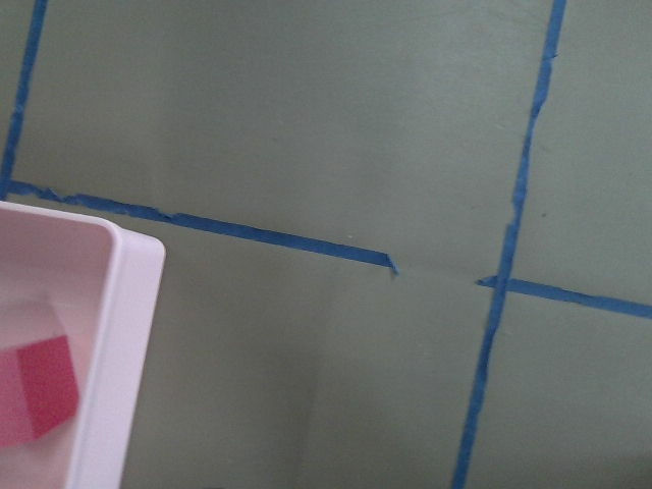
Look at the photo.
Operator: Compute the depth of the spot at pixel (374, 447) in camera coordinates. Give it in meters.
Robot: 0.364
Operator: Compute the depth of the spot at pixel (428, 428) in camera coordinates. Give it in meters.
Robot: 0.364
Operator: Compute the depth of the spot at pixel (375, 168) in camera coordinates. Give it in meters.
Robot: 0.368
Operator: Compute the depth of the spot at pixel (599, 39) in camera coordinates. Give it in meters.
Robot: 0.367
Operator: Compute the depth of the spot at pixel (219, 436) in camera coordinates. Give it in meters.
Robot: 0.366
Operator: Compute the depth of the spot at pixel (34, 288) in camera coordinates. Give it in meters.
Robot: 0.367
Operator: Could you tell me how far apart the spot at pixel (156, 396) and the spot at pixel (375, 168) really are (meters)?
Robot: 0.246
